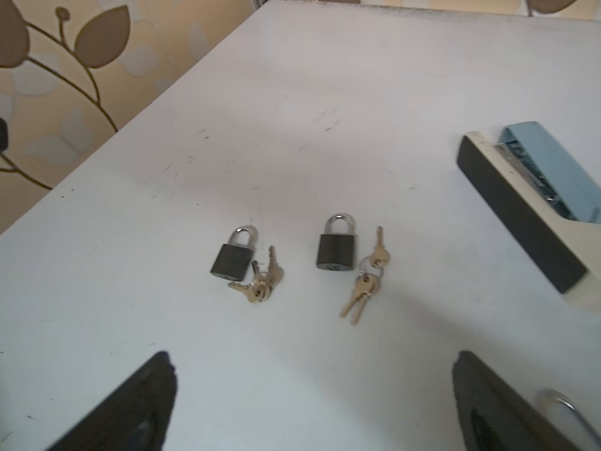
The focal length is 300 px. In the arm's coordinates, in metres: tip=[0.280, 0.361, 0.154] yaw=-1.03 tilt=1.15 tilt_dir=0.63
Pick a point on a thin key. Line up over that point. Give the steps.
Thin key: at (380, 257)
Where the gripper would land: (356, 415)
Offset right in the picture ≈ 0.032 m
Offset up in the picture ≈ 0.104 m
Picture right, in the arm's axes = (cos(yaw), sin(yaw)) = (cos(-1.03), sin(-1.03)) = (0.515, -0.857)
Picture up, in the arm's axes = (-sin(yaw), cos(yaw)) = (0.857, 0.515)
Move = offset right * picture right + offset up * picture up = 0.032 * (0.515, -0.857) + 0.104 * (0.857, 0.515) = (0.106, 0.026) m
Goal = tip + move = (0.280, 0.361) + (0.106, 0.026) = (0.386, 0.387) m
Distance to move = sqrt(0.106^2 + 0.026^2) = 0.109 m
Lined up to begin with (within 0.02 m)? 0.109 >= 0.02, so no
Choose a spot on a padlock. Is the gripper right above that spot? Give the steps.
Padlock: at (233, 260)
Where the gripper would land: (356, 415)
Offset right in the picture ≈ -0.103 m
Offset up in the picture ≈ 0.116 m
Picture right, in the arm's axes = (cos(yaw), sin(yaw)) = (cos(-1.03), sin(-1.03)) = (0.515, -0.857)
Picture up, in the arm's axes = (-sin(yaw), cos(yaw)) = (0.857, 0.515)
Move = offset right * picture right + offset up * picture up = -0.103 * (0.515, -0.857) + 0.116 * (0.857, 0.515) = (0.046, 0.148) m
Goal = tip + move = (0.280, 0.361) + (0.046, 0.148) = (0.326, 0.509) m
Distance to move = sqrt(0.046^2 + 0.148^2) = 0.155 m
Lined up (within 0.02 m)? 0.155 >= 0.02, so no
